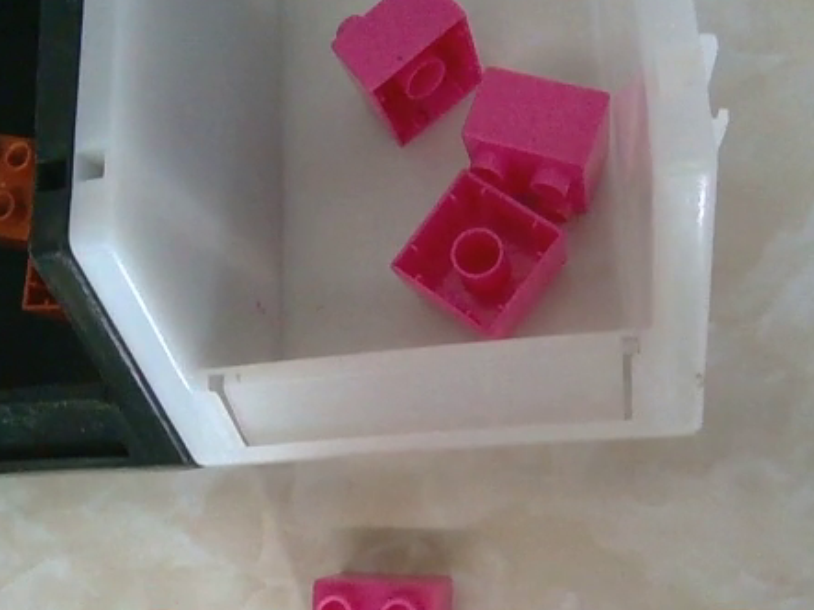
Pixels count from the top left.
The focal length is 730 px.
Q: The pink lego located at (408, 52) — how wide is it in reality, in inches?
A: I'd estimate 1.3 in.
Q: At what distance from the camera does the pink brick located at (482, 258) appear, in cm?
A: About 18.6 cm.
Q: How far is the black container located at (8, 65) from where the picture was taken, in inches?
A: Roughly 10.0 in from the viewpoint.
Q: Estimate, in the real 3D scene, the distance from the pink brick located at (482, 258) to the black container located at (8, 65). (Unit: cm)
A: It comes to 19.4 cm.
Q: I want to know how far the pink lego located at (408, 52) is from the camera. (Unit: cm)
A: 18.5 cm.
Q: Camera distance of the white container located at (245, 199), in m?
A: Approximately 0.195 m.
